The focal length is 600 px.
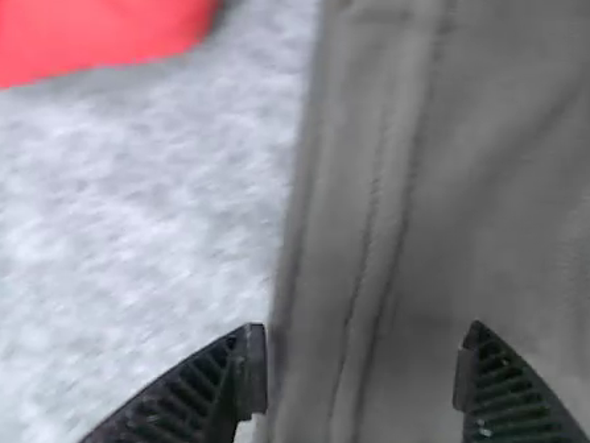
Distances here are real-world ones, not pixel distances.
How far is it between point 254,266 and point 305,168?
25mm

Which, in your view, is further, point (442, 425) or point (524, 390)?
point (442, 425)

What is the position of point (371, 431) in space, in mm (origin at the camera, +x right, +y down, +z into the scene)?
(18, 50, 141)

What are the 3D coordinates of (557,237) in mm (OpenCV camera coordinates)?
(55, 4, 127)

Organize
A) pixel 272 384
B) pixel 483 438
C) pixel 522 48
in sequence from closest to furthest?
1. pixel 483 438
2. pixel 522 48
3. pixel 272 384

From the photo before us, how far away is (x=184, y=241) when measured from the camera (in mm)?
129

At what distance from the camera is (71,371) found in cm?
14.0

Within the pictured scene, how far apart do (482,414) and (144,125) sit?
0.270ft

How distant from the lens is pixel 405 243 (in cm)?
12.8

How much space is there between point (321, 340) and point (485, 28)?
7.2cm

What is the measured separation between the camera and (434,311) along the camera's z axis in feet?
0.435

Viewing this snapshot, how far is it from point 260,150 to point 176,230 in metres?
0.025

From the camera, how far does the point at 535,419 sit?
0.093 m

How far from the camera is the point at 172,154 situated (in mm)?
123

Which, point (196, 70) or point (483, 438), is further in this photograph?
point (196, 70)

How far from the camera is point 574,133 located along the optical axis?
12.0 centimetres

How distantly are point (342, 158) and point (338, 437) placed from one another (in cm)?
6.6

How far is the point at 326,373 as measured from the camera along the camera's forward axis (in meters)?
0.136

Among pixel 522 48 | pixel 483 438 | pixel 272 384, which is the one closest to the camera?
pixel 483 438

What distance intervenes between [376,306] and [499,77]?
0.053 m

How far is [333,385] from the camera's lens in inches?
5.37

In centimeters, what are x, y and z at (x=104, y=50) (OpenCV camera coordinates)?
(-3.2, -2.9, 10.3)

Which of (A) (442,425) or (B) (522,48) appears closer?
(B) (522,48)
